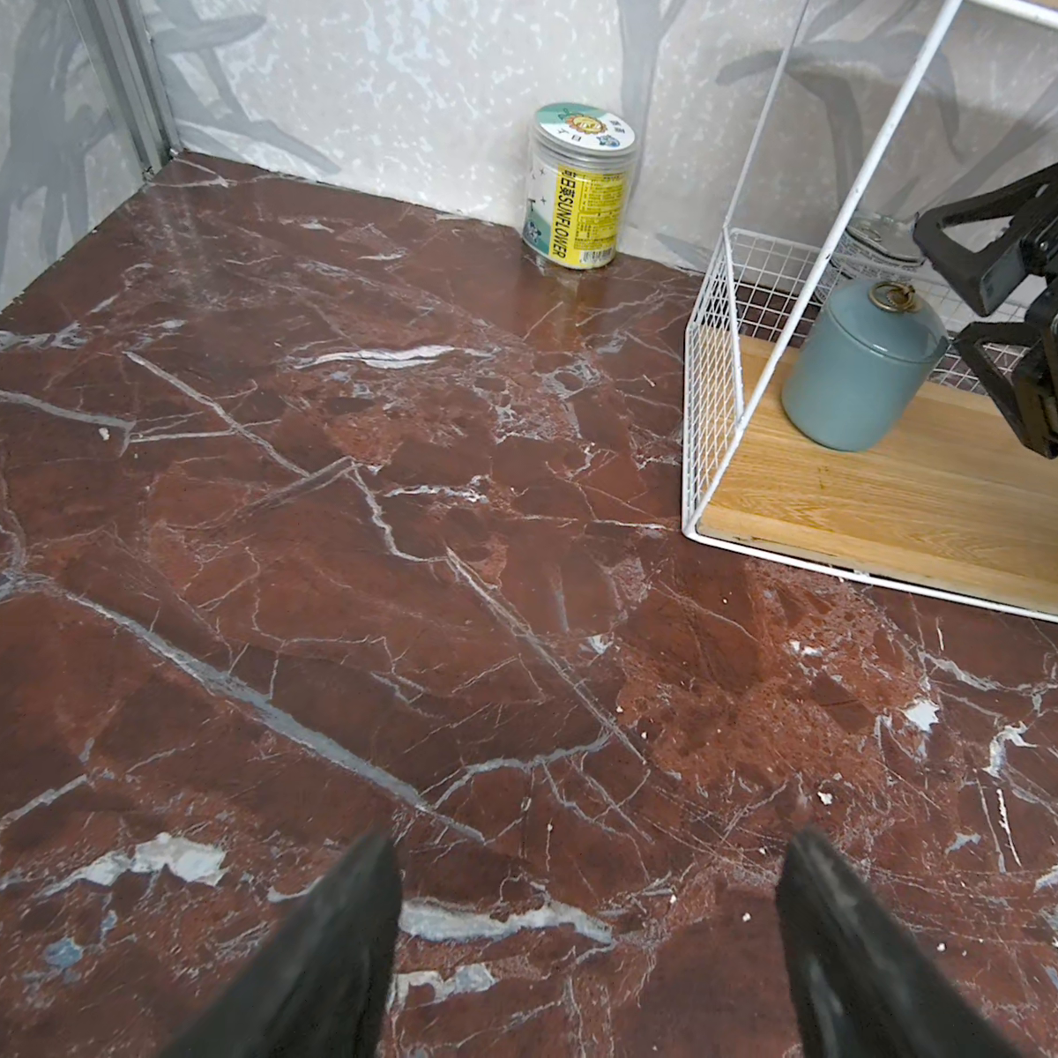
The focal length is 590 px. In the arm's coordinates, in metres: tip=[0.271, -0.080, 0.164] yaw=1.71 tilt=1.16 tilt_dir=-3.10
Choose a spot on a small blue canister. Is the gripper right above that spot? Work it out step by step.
Small blue canister: at (876, 343)
Where the gripper would land: (497, 962)
Offset right in the image ~ 0.187 m
Offset up in the image ~ 0.273 m
Image right, in the arm's axes = (cos(yaw), sin(yaw)) = (cos(1.71), sin(1.71)) = (-0.139, 0.990)
Image up, in the arm's axes = (-sin(yaw), cos(yaw)) = (-0.990, -0.139)
Move = offset right * image right + offset up * image up = 0.187 * (-0.139, 0.990) + 0.273 * (-0.990, -0.139) = (-0.296, 0.147) m
Target = tip + move = (0.271, -0.080) + (-0.296, 0.147) = (-0.025, 0.067) m
Length of the move = sqrt((-0.296)**2 + 0.147**2) = 0.330 m
Lined up (within 0.02 m)? 0.330 >= 0.02, so no
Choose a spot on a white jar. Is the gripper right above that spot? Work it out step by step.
White jar: at (583, 160)
Where the gripper would land: (497, 962)
Offset right in the image ~ 0.014 m
Offset up in the image ~ 0.442 m
Image right, in the arm's axes = (cos(yaw), sin(yaw)) = (cos(1.71), sin(1.71)) = (-0.139, 0.990)
Image up, in the arm's axes = (-sin(yaw), cos(yaw)) = (-0.990, -0.139)
Move = offset right * image right + offset up * image up = 0.014 * (-0.139, 0.990) + 0.442 * (-0.990, -0.139) = (-0.440, -0.048) m
Target = tip + move = (0.271, -0.080) + (-0.440, -0.048) = (-0.169, -0.128) m
Length of the move = sqrt((-0.440)**2 + (-0.048)**2) = 0.443 m
Lined up (within 0.02 m)? 0.443 >= 0.02, so no
